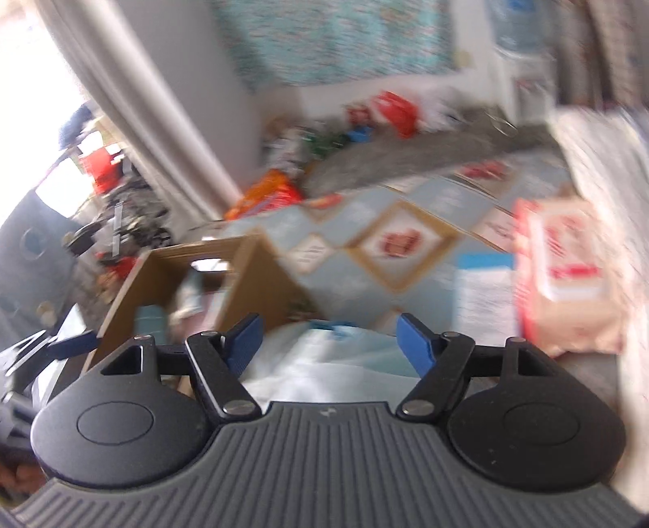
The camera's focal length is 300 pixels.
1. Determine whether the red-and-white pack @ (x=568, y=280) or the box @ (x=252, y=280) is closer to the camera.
Should be the red-and-white pack.
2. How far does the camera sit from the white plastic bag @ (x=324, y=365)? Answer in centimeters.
That's 24 centimeters.
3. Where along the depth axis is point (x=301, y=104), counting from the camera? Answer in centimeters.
That's 173 centimeters.
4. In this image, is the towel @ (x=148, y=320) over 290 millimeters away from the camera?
Yes
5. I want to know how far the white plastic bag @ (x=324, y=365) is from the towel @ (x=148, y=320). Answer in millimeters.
Around 384 millimeters.
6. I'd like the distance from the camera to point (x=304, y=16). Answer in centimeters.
Looks like 126 centimeters.
